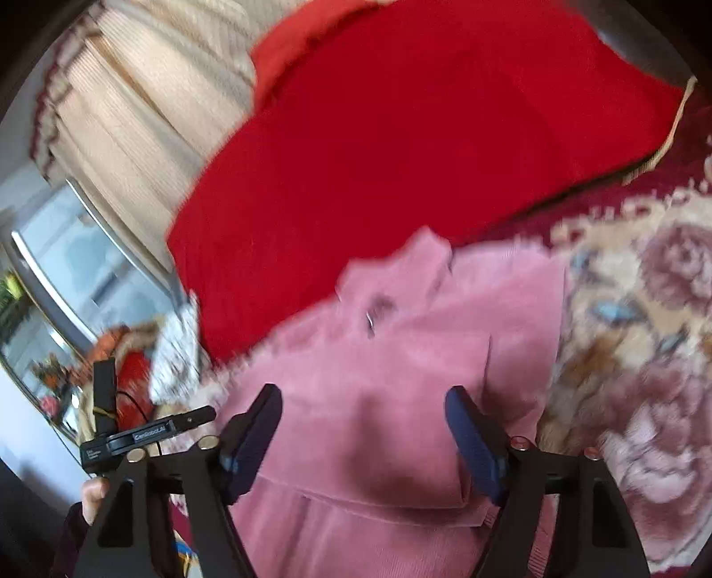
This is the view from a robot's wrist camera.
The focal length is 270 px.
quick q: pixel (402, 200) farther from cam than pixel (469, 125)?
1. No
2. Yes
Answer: 2.
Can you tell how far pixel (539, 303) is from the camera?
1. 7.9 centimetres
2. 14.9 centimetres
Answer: 2.
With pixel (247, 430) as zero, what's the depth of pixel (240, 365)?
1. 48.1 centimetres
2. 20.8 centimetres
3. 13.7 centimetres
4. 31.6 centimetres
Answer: 1.
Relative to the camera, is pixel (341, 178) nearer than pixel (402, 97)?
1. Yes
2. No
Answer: 2.
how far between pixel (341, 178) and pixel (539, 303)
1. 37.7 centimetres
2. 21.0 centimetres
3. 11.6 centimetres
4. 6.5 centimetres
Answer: 1.
